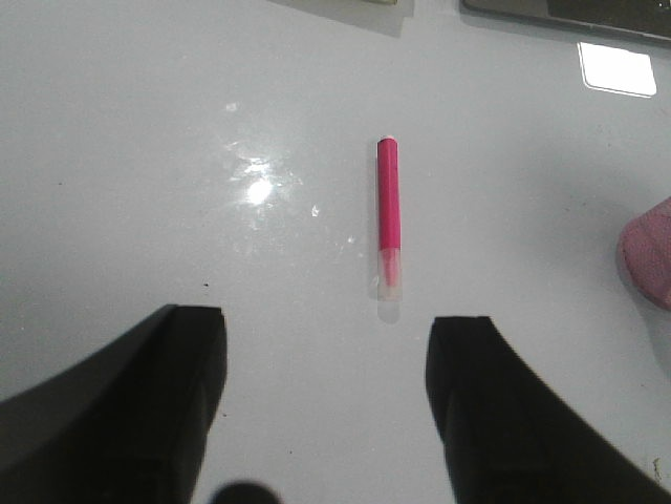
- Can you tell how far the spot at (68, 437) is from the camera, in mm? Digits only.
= 69
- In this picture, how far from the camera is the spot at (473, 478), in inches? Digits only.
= 3.1
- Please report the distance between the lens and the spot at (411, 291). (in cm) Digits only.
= 36.1
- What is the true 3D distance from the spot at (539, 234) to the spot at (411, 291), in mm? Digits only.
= 116
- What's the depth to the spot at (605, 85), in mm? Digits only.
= 476
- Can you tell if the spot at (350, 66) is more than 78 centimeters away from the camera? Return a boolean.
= False
